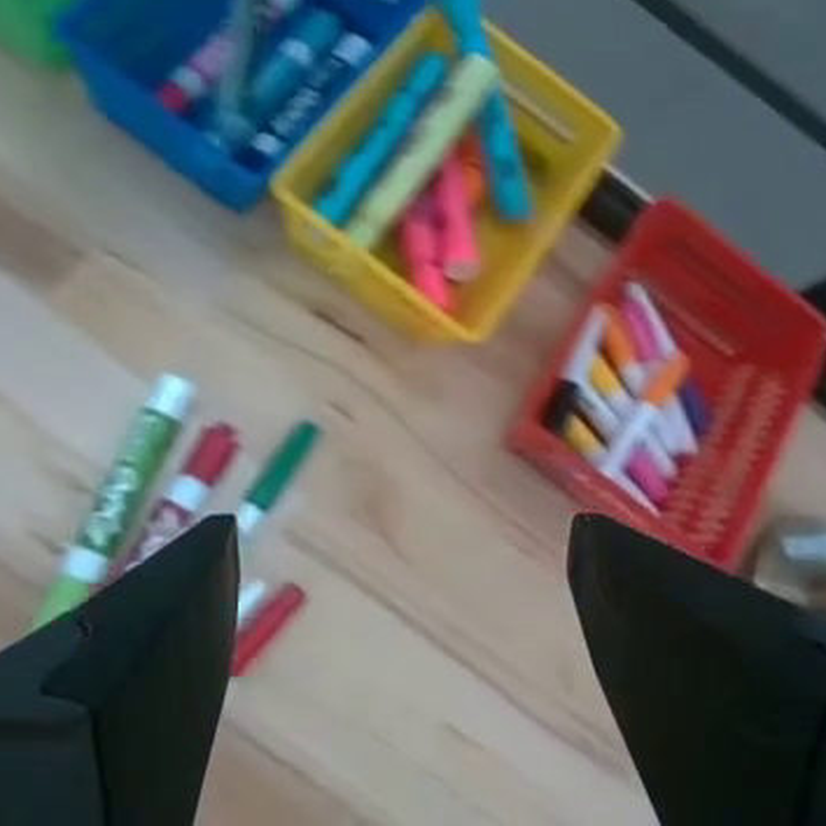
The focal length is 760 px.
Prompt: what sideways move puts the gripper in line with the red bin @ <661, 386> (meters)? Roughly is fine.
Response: 0.15 m right

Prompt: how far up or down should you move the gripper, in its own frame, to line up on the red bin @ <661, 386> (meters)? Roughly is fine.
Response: 0.07 m down

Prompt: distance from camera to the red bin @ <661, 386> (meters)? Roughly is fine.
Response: About 0.38 m

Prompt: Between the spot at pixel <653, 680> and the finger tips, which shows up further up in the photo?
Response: The finger tips

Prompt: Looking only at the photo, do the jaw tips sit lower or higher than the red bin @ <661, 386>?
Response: Lower

